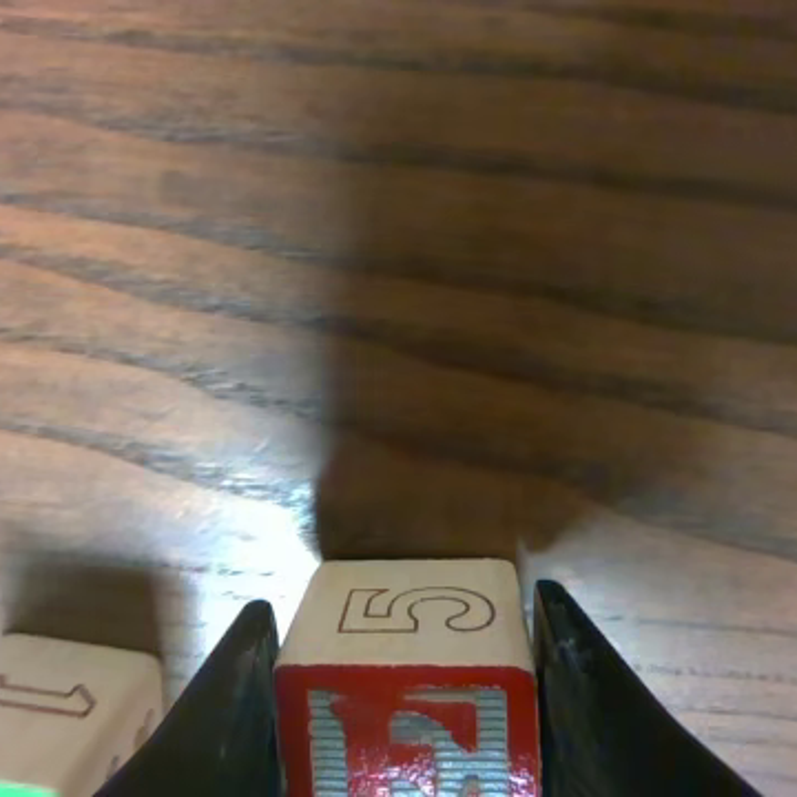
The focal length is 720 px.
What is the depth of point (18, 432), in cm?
11.4
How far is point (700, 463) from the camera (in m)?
0.10
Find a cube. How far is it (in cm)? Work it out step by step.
Pixel: (404, 674)
Opposite edges: (275, 678), (534, 678)
Size in the image = 534 - 275 = 259 px
Real size ~ 2.9 cm
Distance from the camera = focal length * real size / size in the image = 720 * 2.9 / 259 = 8.1 cm
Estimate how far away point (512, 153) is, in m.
0.10
